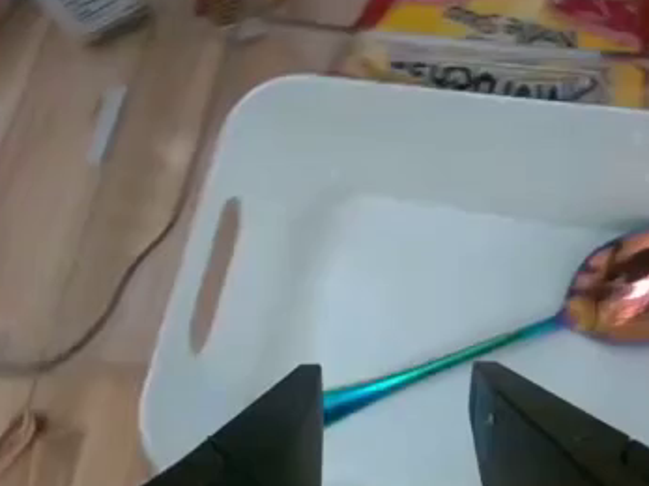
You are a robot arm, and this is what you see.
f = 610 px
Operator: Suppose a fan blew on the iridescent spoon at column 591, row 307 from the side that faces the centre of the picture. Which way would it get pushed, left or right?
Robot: Right
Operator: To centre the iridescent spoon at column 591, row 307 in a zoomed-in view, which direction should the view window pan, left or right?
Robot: Right
